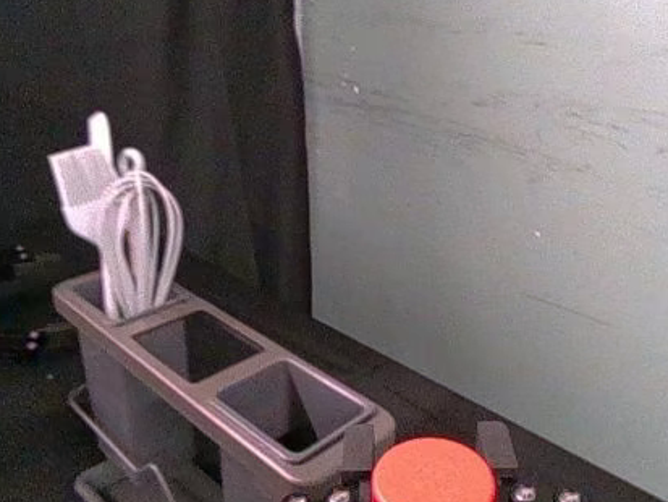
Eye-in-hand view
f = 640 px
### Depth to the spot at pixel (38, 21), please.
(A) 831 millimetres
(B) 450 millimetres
(A) 831 millimetres

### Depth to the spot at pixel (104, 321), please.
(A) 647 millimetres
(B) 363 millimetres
(B) 363 millimetres

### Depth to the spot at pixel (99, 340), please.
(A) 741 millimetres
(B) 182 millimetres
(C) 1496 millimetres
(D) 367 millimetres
(D) 367 millimetres

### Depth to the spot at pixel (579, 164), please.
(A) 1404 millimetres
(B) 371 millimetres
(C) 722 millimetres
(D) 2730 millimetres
(C) 722 millimetres

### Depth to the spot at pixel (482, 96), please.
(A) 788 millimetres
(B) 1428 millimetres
(A) 788 millimetres

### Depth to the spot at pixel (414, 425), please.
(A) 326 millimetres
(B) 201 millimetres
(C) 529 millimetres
(C) 529 millimetres

